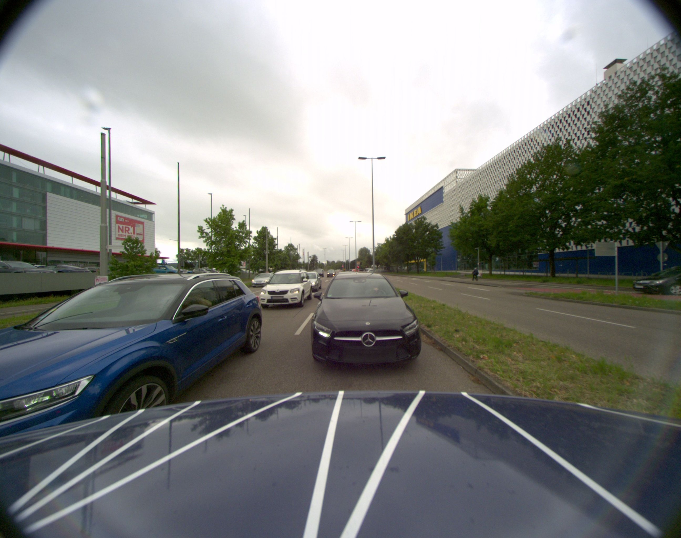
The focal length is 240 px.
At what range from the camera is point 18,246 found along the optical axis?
50.8 m

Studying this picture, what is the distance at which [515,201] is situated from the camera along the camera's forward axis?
2874 centimetres

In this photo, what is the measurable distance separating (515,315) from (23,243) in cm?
9304

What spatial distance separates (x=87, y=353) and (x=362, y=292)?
212 inches

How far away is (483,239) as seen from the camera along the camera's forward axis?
39.9m

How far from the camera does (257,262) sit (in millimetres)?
47167

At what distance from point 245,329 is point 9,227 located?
87.8 meters

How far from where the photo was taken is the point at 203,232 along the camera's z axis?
1207 inches

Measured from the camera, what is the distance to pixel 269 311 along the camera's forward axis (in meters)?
10.1

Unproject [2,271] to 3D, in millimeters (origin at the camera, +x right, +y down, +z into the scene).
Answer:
(-22455, -21, 15829)

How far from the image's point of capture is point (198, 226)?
30.4 m

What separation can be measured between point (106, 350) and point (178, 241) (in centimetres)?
2317

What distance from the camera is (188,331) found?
8.65 ft

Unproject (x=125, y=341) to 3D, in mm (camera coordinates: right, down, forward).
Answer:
(-2151, 698, 2378)

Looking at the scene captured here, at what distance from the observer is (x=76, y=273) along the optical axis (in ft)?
62.3

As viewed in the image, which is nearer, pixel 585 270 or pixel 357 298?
pixel 357 298

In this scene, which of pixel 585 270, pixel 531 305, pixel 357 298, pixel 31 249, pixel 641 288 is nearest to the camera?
pixel 357 298

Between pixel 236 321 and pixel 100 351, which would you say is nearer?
pixel 100 351

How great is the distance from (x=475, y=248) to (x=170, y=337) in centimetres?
4840

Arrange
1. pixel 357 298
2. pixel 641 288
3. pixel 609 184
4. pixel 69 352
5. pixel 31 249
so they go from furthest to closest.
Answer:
pixel 31 249 → pixel 609 184 → pixel 641 288 → pixel 357 298 → pixel 69 352

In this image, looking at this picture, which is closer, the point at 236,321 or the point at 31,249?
the point at 236,321

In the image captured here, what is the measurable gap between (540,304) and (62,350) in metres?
15.3

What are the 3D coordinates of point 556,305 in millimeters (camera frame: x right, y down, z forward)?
(10073, 1563, 11225)
